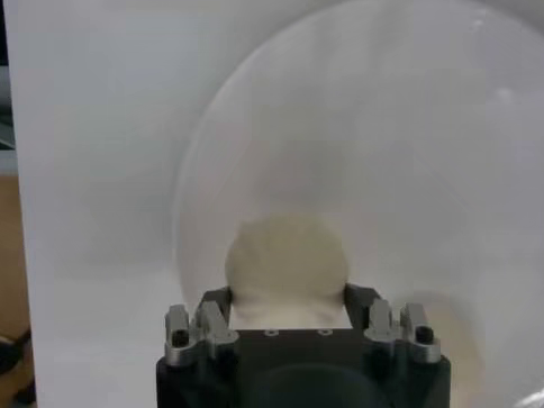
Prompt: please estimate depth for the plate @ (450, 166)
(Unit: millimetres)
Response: 258mm

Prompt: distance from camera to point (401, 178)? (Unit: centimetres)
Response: 25.9cm

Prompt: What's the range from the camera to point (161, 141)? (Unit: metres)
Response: 0.260m

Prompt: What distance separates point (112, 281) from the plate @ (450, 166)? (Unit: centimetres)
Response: 25.3cm

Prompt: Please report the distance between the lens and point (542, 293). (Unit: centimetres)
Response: 26.3cm

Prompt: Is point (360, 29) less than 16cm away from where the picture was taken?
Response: nope

